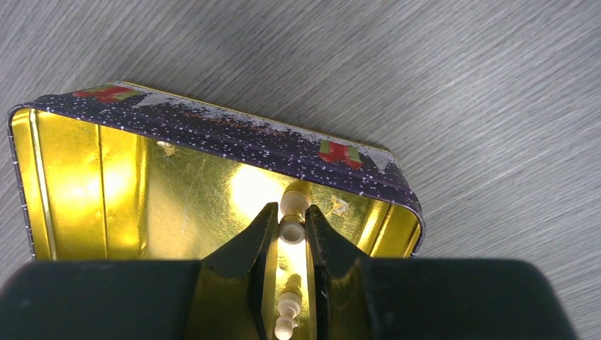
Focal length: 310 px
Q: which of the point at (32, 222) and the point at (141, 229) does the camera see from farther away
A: The point at (141, 229)
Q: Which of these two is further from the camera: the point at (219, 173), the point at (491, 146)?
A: The point at (219, 173)
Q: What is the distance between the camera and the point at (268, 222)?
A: 4.5 inches
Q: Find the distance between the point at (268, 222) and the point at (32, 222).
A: 4.5 inches
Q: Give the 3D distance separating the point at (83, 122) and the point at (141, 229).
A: 3.4 inches
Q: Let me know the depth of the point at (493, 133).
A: 6.0 inches
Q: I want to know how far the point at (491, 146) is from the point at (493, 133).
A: 0.3 inches
